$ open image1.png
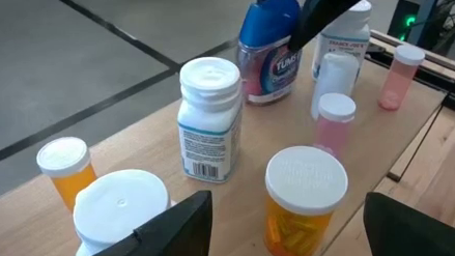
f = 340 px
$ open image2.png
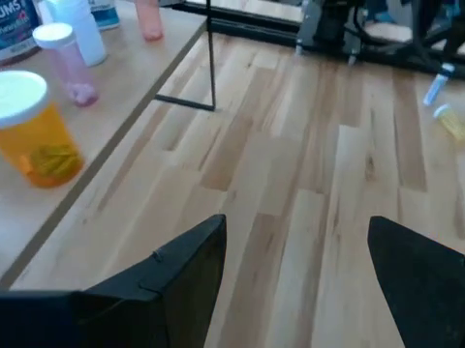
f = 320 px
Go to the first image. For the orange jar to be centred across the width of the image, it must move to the left.
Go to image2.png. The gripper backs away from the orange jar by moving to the right.
